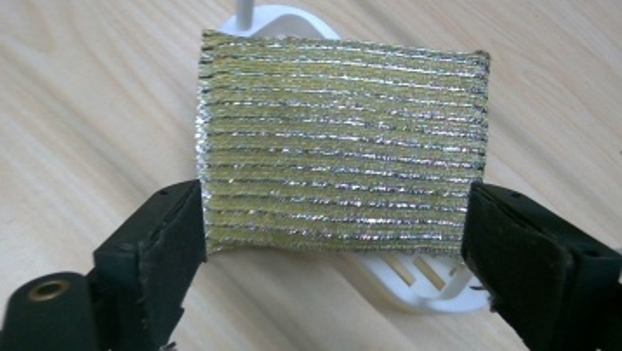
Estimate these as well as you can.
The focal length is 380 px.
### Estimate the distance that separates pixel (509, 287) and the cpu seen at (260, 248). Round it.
no cpu in view

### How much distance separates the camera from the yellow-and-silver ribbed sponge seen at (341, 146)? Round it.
15 centimetres

